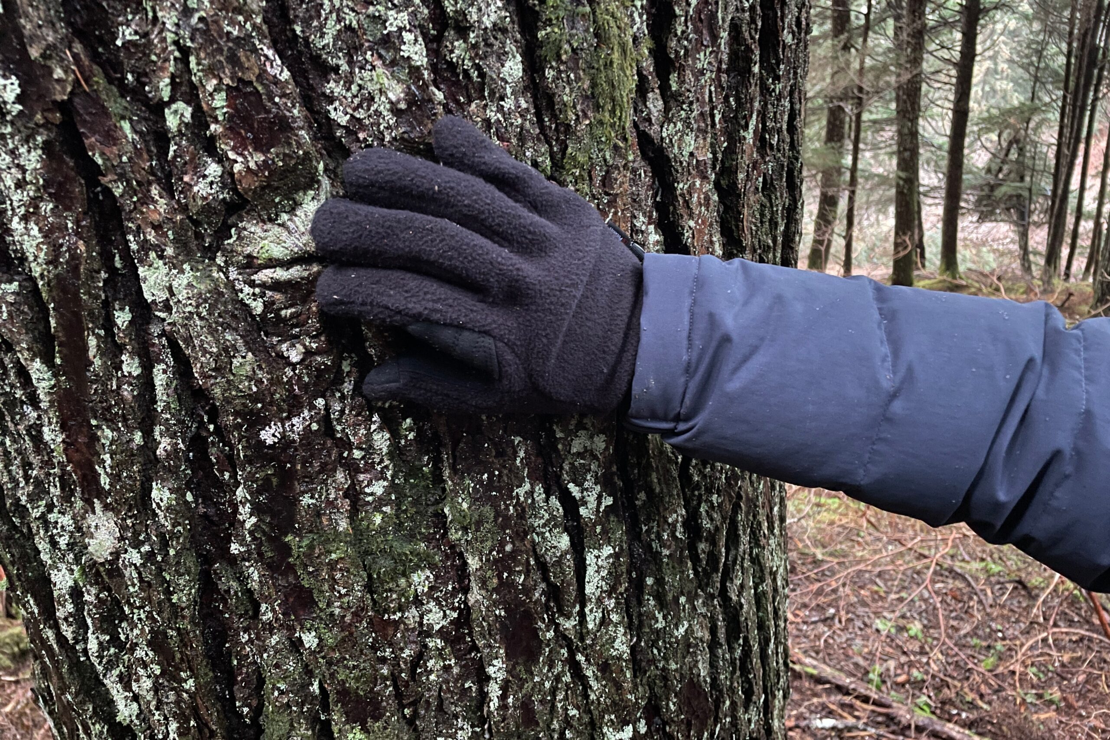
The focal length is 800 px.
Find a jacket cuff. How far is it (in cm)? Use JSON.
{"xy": [664, 342], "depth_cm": 49.0}
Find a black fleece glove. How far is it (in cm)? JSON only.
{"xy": [481, 279], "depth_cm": 45.4}
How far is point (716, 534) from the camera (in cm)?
65.7
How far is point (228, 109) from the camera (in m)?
0.434
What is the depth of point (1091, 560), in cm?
50.5
